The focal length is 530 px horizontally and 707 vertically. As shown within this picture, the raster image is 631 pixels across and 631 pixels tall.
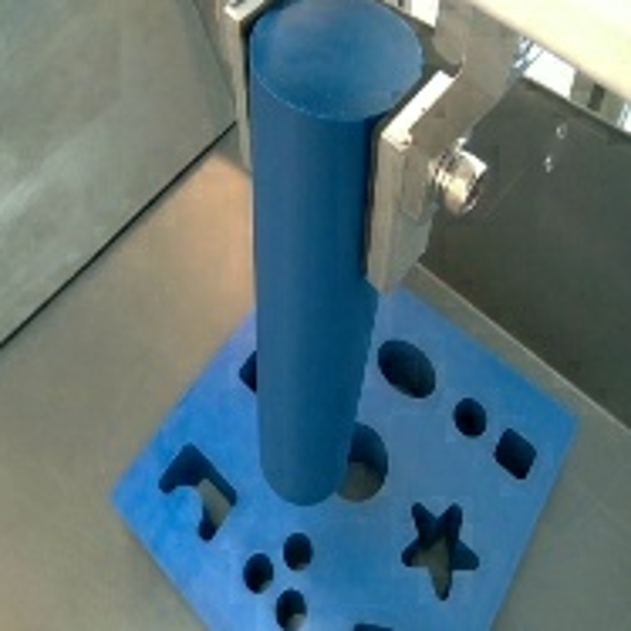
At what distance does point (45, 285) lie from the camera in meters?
0.48

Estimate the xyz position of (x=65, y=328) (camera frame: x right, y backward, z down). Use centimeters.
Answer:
(-22.8, -47.3, 0.9)

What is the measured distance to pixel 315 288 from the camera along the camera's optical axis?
5.61 inches

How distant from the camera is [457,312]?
0.46 metres

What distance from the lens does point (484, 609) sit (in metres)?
0.31

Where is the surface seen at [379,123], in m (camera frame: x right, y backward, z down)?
(0.014, -0.114, -0.031)

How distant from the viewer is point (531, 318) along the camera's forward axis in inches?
16.67

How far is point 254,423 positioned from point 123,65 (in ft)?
1.07

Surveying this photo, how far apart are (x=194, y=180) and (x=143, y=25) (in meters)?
0.13

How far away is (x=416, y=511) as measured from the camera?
1.121 ft

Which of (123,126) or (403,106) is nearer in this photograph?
(403,106)

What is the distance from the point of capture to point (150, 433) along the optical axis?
423 mm

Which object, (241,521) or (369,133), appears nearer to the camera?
(369,133)

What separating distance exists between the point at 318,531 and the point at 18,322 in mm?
324

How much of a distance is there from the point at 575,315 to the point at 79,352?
40.9cm

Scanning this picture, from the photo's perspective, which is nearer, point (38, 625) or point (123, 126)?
point (38, 625)

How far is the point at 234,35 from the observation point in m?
0.13

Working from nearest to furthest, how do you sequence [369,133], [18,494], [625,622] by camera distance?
[369,133], [625,622], [18,494]

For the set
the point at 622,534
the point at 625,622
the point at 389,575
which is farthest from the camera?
the point at 622,534

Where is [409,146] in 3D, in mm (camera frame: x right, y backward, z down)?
(19, -108, -26)

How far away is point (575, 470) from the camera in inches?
15.43

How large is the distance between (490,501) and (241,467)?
16.2 cm

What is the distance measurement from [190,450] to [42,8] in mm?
354
